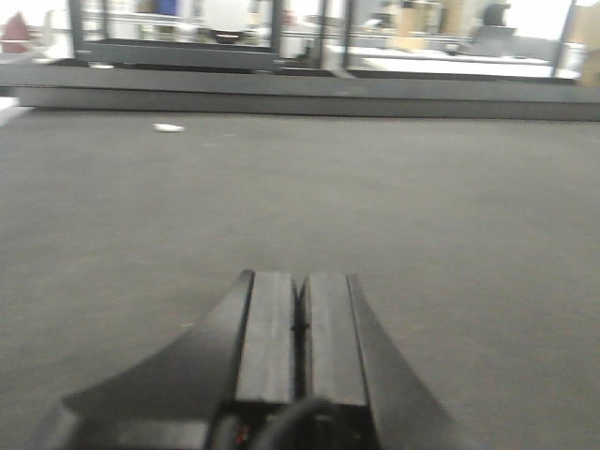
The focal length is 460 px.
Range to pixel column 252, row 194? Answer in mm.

572 mm or so.

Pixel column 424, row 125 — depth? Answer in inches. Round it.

It's roughly 39 in from the lens.

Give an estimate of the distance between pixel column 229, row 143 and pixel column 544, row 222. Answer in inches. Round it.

Best guess: 19 in.

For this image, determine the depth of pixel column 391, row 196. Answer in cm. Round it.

Close to 61 cm.

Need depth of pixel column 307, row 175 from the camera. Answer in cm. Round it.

65 cm, roughly.

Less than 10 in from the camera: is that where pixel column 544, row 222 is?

No

